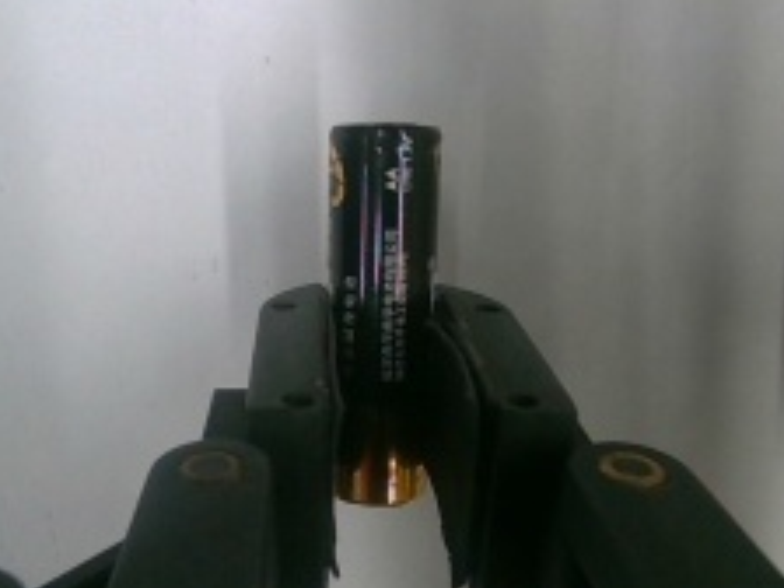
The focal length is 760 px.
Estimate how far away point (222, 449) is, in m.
0.074
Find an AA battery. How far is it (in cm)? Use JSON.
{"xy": [383, 155], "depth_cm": 8.1}
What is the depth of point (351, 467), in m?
0.094
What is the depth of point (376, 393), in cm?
9.1
